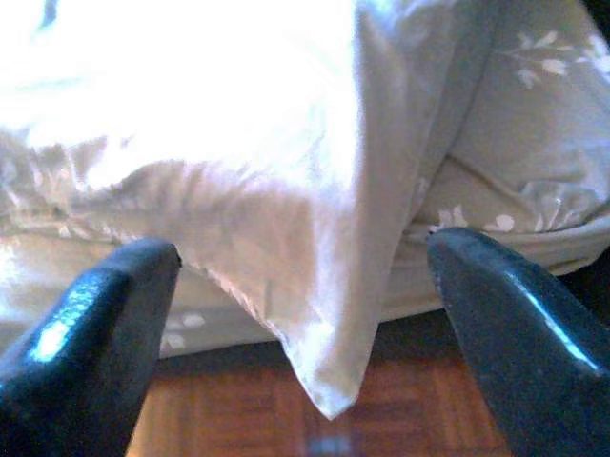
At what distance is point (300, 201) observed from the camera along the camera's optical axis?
21.3 cm

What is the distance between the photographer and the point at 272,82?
23.4 cm

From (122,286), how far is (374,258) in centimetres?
16.3

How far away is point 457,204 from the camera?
12.58 inches

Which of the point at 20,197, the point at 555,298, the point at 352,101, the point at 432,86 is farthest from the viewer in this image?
the point at 20,197

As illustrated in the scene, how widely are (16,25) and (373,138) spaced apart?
0.348 metres

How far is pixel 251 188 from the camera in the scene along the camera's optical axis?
22.4 centimetres

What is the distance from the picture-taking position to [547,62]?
369mm

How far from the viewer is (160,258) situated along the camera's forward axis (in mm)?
89

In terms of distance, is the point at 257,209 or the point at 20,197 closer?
the point at 257,209

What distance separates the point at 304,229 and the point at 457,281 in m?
0.135

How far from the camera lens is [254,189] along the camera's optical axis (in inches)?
8.80

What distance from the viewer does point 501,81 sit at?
0.366m

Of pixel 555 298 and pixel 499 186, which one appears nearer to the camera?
pixel 555 298

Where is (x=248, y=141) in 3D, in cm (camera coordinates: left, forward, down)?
(3.2, 22.5, -4.9)

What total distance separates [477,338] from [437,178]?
0.860ft

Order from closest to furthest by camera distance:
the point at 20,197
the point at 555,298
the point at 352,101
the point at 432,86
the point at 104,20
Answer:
the point at 555,298 → the point at 352,101 → the point at 432,86 → the point at 104,20 → the point at 20,197

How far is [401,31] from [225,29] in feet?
0.393

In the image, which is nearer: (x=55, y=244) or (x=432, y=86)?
(x=432, y=86)

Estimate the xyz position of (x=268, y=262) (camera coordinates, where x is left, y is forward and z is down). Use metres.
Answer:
(0.023, 0.250, 0.025)

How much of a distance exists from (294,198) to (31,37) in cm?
29.8

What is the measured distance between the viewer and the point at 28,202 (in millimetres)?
368

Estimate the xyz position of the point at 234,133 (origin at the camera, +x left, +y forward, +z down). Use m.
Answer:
(0.041, 0.229, -0.054)
